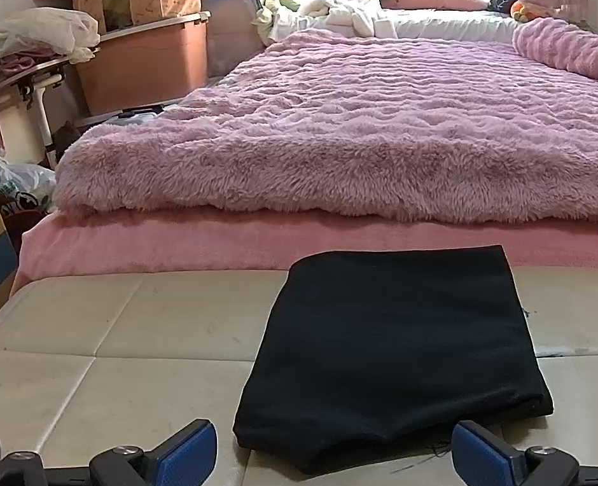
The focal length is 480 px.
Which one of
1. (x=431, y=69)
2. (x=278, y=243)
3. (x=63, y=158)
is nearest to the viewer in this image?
(x=278, y=243)

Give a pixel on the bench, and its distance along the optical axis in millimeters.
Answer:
[76, 391], 406 millimeters

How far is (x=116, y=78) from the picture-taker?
182.4cm

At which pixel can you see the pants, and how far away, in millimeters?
(390, 357), 357 millimeters

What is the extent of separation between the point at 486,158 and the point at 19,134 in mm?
1642

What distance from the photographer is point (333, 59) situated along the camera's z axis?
155.2 centimetres

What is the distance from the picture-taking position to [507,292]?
1.323ft

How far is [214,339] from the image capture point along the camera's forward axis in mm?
451

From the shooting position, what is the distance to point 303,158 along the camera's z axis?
58.6 cm

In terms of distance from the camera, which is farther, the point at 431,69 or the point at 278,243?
the point at 431,69

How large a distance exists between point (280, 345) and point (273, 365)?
2.3 centimetres

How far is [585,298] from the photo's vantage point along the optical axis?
43.6cm

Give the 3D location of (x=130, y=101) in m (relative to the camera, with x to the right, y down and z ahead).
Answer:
(-0.715, -0.619, 1.878)

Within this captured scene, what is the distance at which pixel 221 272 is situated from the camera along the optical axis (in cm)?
56.0

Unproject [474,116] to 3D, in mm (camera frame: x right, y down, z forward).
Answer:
(311, -238, 799)

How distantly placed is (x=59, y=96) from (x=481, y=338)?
1.953m

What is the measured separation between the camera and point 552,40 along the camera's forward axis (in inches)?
59.21

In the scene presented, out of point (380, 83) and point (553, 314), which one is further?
point (380, 83)

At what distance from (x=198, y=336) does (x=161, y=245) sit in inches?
7.40
